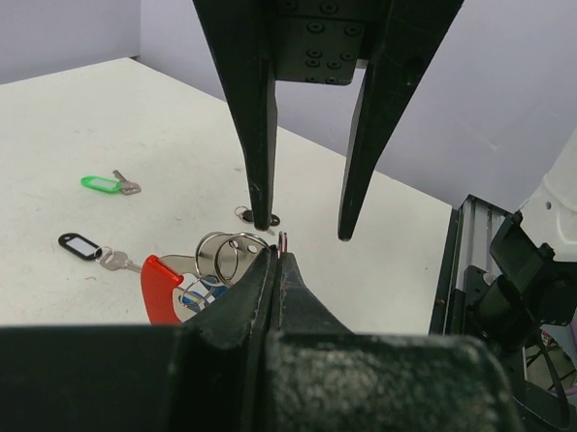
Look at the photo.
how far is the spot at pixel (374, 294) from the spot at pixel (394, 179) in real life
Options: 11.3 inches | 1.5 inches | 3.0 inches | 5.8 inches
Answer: 11.3 inches
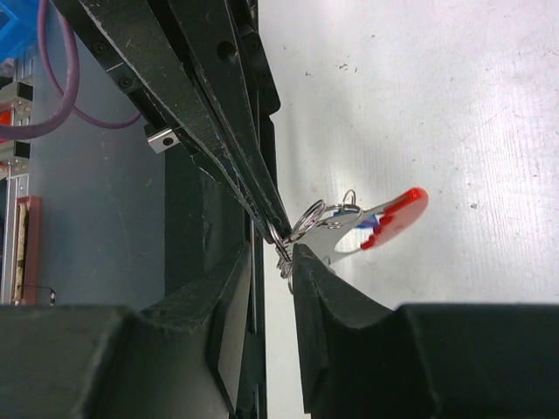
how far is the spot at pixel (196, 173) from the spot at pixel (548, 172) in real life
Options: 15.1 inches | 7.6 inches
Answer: 15.1 inches
